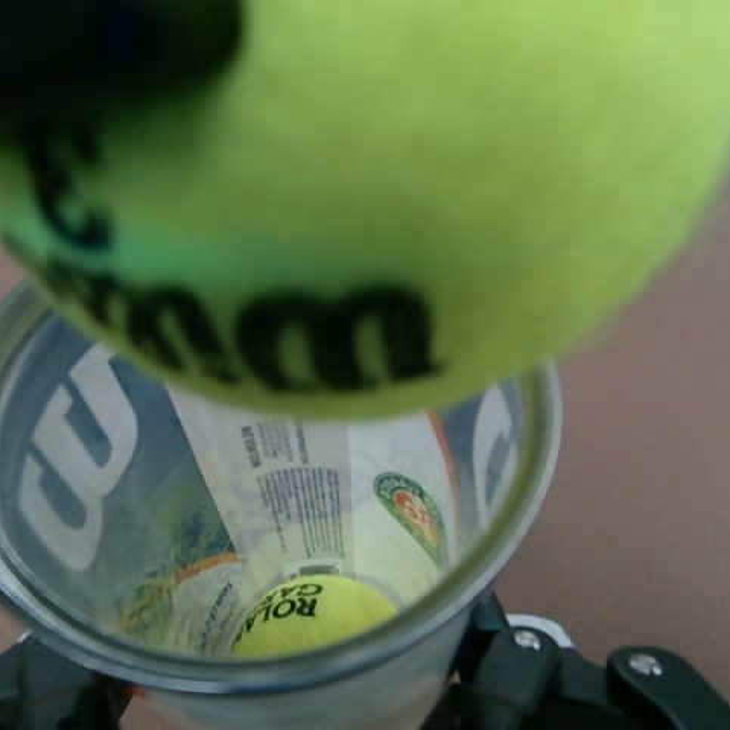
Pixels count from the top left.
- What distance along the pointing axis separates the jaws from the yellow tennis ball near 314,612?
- Around 0.3 inches
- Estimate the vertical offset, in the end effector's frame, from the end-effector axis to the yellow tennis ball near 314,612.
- Down 0.4 inches
